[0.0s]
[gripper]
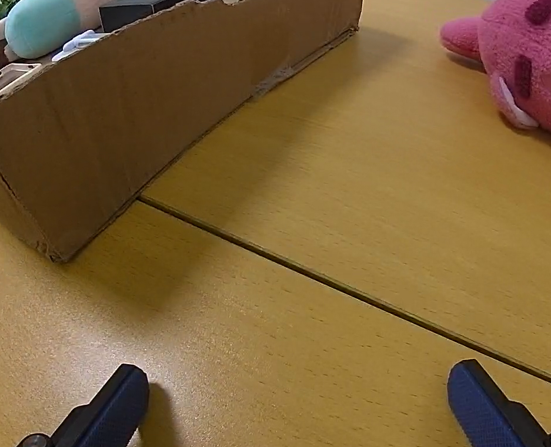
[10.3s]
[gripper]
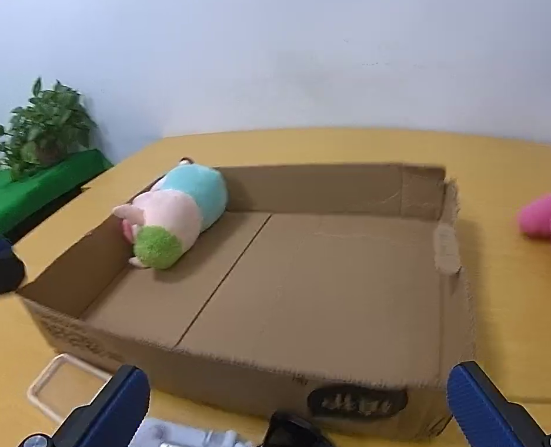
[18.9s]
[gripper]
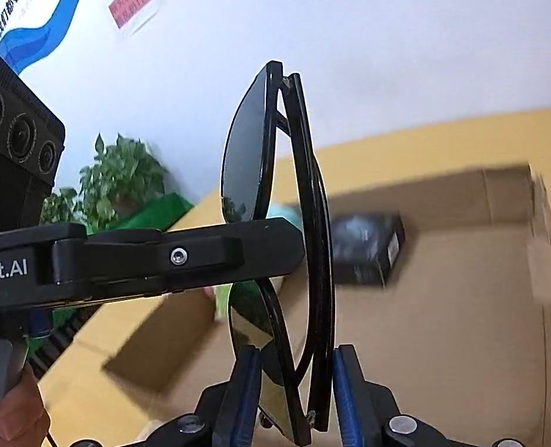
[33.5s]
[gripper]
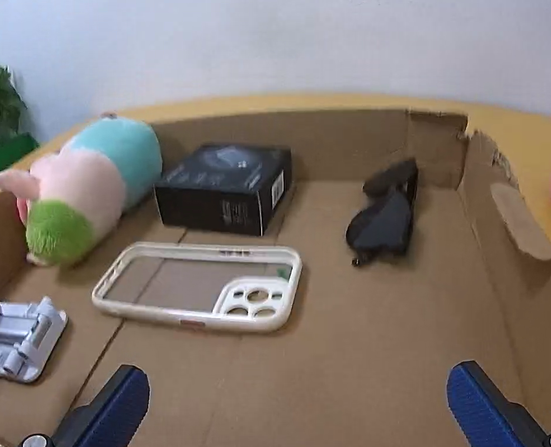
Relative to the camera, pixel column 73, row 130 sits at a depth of 0.876 metres.
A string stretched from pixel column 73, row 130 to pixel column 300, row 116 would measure 0.804 metres.
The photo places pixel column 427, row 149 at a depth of 0.338 metres.
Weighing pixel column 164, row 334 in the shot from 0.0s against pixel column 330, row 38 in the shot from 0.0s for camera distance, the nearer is pixel column 164, row 334 in the shot from 0.0s.
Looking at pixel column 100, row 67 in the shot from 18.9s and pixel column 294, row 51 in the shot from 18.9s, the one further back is pixel column 100, row 67 in the shot from 18.9s.
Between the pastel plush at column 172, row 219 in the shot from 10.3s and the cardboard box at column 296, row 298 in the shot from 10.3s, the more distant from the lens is the pastel plush.
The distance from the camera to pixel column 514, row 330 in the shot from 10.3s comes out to 0.294 metres.
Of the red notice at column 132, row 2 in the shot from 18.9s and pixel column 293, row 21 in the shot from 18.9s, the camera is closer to pixel column 293, row 21 in the shot from 18.9s.
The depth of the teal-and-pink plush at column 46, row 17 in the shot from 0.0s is 0.329 metres.
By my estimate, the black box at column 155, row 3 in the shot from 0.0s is 0.327 metres from the camera.
